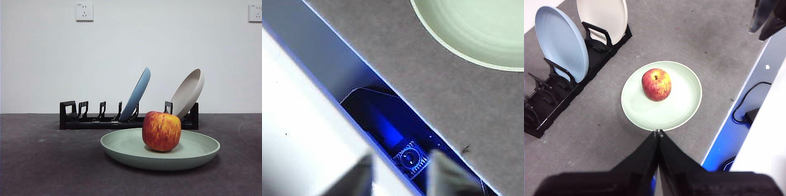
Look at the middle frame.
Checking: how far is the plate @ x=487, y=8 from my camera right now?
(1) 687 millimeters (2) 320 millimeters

2

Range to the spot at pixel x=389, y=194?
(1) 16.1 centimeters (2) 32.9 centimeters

2

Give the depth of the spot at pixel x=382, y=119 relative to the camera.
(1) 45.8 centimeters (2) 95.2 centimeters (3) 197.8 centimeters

2

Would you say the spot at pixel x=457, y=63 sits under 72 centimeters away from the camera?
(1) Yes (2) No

1

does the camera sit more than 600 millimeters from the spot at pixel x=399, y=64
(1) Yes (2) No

2

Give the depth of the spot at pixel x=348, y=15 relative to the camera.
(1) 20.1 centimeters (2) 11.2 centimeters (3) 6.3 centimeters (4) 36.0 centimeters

4

